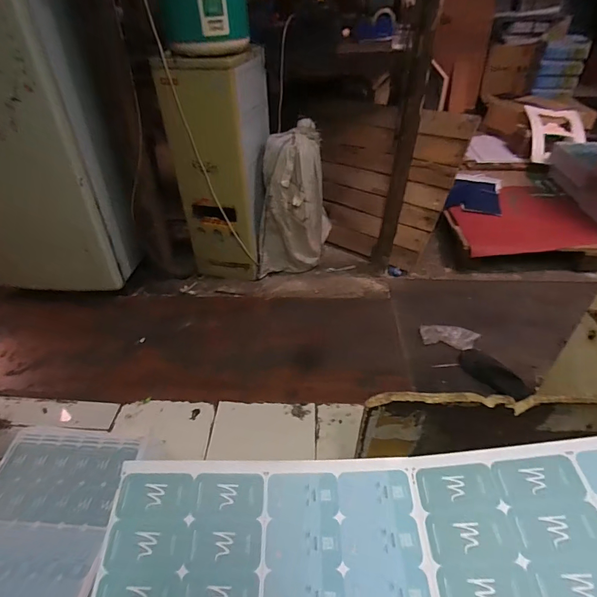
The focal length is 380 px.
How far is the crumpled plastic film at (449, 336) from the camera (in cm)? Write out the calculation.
Edge pixels: (419, 327), (480, 337)
Actual size ≈ 21.9 cm
Size in pixels = √((480 − 419)² + (337 − 327)²) = 62 px
Depth = focal length × actual size / size in pixels = 380 × 21.9 / 62 = 134.2 cm
